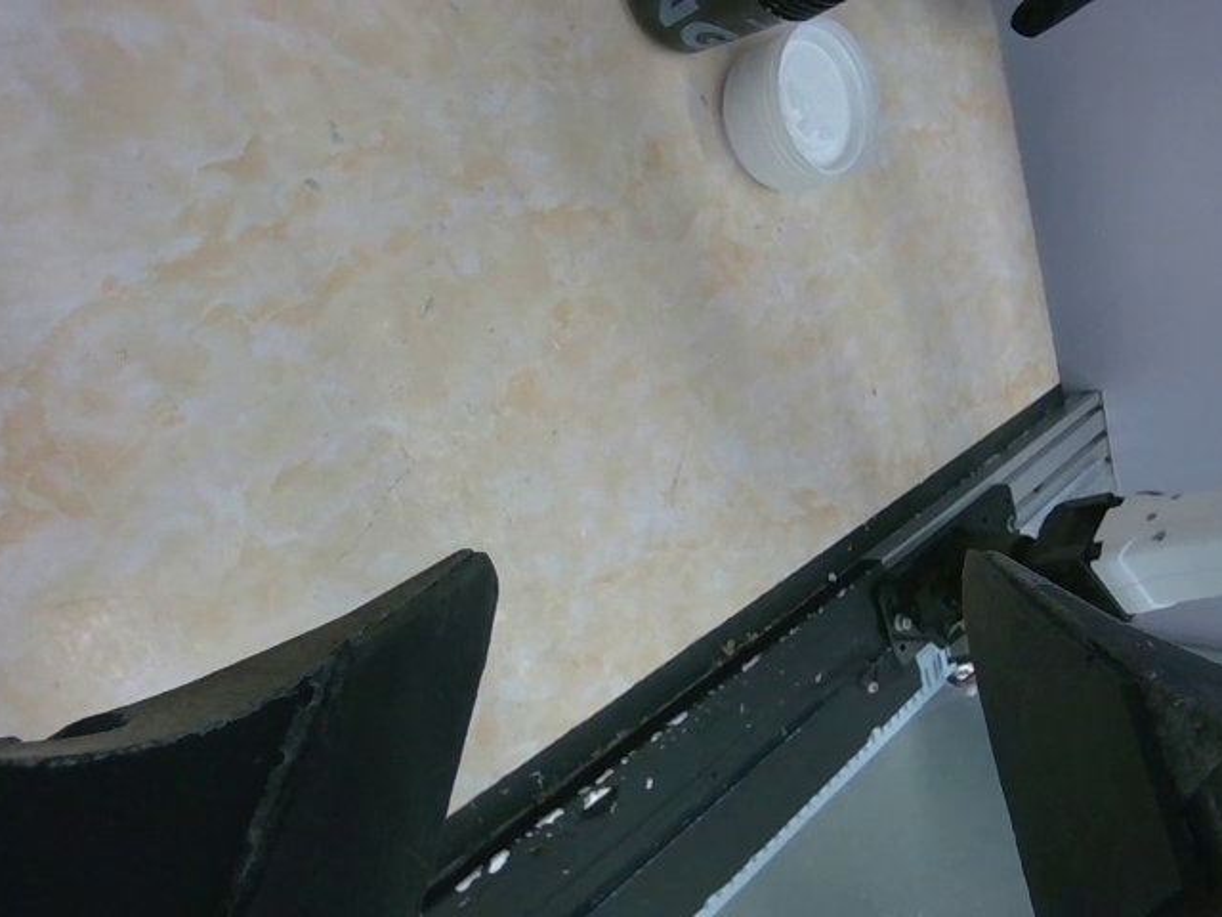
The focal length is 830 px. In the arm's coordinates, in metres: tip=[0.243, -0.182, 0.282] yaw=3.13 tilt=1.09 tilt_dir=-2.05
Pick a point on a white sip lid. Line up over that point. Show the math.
White sip lid: pixel (797, 96)
Going straight down, the gripper lands at: (307, 523)
Offset right in the image ≈ 0.250 m
Offset up in the image ≈ 0.252 m
Image right, in the arm's axes = (cos(yaw), sin(yaw)) = (cos(3.13), sin(3.13)) = (-1.000, 0.012)
Image up, in the arm's axes = (-sin(yaw), cos(yaw)) = (-0.012, -1.000)
Move = offset right * image right + offset up * image up = 0.250 * (-1.000, 0.012) + 0.252 * (-0.012, -1.000) = (-0.253, -0.249) m
New position = tip + move = (0.243, -0.182) + (-0.253, -0.249) = (-0.010, -0.431) m
Distance to move = sqrt((-0.253)^2 + (-0.249)^2) = 0.355 m
Lined up already (within 0.02 m)? 0.355 >= 0.02, so no
